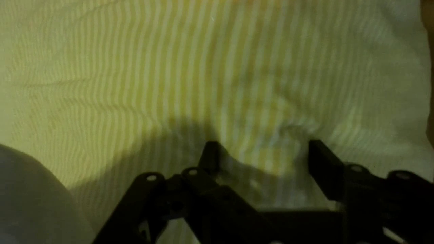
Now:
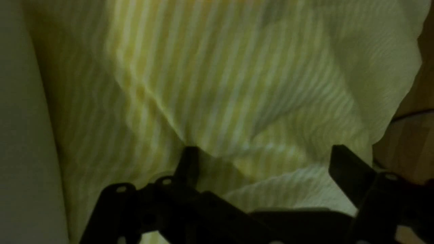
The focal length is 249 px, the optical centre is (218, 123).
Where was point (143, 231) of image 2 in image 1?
on the gripper
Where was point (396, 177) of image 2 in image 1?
on the gripper
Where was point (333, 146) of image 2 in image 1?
on the gripper
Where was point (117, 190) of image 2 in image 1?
on the gripper
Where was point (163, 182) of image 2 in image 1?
on the gripper
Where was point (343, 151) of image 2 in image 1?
on the gripper
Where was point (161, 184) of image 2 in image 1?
on the gripper
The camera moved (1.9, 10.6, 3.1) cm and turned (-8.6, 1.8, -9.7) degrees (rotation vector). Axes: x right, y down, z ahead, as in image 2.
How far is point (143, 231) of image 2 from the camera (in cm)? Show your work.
Same point in image 1: it moves with the camera, so can't triangulate
Depth ≈ 11.3 cm
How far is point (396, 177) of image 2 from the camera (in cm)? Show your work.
Same point in image 1: it moves with the camera, so can't triangulate
Depth ≈ 11.5 cm
